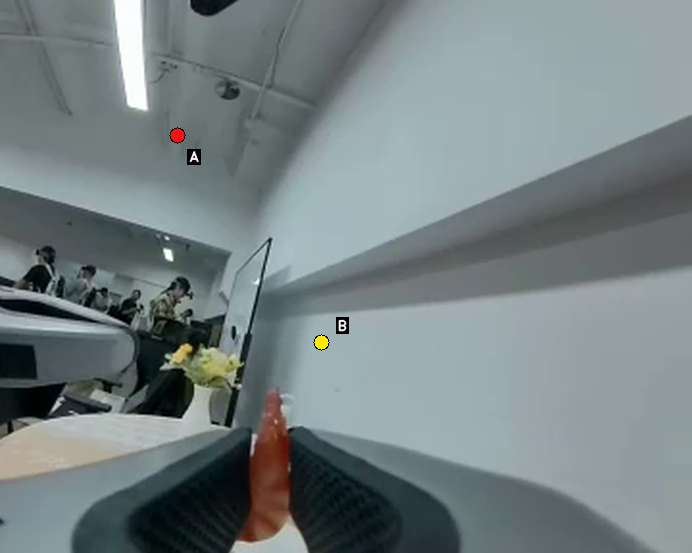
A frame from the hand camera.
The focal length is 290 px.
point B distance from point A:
2.86 meters
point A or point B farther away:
point A
